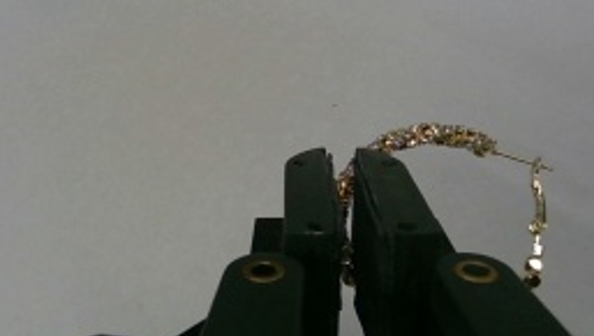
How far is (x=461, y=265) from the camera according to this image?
0.072 m

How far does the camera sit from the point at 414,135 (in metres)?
0.130

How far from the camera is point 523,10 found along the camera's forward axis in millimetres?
185

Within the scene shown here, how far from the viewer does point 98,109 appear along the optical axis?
8.45 inches

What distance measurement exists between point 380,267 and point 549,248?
0.276 feet

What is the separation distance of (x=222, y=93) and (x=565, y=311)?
0.139 m

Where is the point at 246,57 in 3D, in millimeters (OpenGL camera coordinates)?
(-21, 46, -209)

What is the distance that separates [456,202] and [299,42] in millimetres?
94

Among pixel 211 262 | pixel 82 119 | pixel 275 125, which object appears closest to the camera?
pixel 211 262

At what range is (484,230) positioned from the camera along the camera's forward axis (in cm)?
14.6

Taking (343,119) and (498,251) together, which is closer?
(498,251)

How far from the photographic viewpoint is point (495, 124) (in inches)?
6.42

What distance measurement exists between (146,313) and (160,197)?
0.042 m

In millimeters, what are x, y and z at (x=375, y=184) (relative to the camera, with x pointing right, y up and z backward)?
(14, -3, -90)

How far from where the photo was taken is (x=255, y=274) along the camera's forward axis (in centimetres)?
7.2

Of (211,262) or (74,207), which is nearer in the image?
(211,262)

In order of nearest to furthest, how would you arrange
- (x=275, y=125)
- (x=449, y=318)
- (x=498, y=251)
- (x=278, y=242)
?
(x=449, y=318) < (x=278, y=242) < (x=498, y=251) < (x=275, y=125)

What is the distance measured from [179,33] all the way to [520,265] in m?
0.171

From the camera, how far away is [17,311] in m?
0.171

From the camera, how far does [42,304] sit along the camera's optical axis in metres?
0.170

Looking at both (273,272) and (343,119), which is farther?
(343,119)

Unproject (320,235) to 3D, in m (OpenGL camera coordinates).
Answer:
(0.004, -0.010, -0.077)

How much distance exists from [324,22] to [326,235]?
149 millimetres
